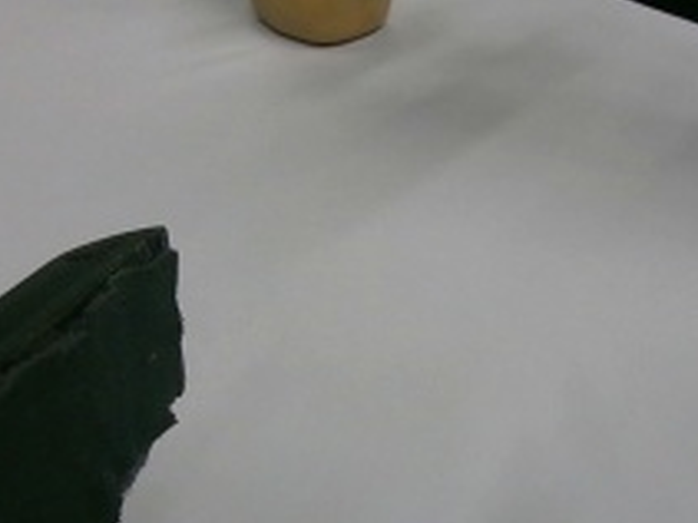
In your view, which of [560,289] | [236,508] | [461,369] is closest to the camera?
[236,508]

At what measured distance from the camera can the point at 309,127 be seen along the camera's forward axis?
0.339 meters

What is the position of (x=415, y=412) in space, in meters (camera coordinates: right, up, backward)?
(0.021, -0.046, -0.220)

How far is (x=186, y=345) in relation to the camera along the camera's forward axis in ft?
0.768

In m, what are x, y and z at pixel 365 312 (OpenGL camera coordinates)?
(0.006, -0.018, -0.251)

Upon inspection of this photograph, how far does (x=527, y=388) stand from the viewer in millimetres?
231

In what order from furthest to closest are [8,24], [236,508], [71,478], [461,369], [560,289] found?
[8,24] > [560,289] > [461,369] > [236,508] > [71,478]

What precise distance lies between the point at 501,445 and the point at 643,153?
210 mm

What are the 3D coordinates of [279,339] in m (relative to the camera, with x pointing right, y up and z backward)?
(-0.021, -0.025, -0.238)

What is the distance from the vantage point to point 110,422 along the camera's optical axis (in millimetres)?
80

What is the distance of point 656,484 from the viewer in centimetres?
20.6

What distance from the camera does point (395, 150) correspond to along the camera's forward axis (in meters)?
0.332

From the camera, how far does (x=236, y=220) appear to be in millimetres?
283

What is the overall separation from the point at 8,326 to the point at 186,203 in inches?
8.60

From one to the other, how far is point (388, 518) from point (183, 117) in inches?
8.36

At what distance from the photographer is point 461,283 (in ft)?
0.877

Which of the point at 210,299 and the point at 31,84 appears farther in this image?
the point at 31,84

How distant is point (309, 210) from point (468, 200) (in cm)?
6.9

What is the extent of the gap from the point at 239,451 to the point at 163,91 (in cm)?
20.4

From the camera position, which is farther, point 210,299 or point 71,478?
point 210,299

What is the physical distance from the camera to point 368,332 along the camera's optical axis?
0.801 ft

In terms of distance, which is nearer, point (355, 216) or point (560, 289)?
point (560, 289)

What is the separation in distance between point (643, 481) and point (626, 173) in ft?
0.584
